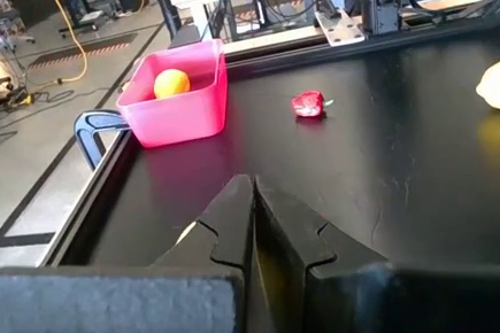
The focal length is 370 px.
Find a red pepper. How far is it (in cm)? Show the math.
Pixel: (308, 102)
Endpoints: (292, 103), (323, 103)
Size in the image = 323 − 292 = 31 px
True size ≈ 3.6 cm
Distance = focal length × true size ÷ size in the image = 370 × 3.6 ÷ 31 = 43.0 cm
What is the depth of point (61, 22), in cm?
551.0
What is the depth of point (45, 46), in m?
5.000
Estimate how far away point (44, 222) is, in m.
1.841
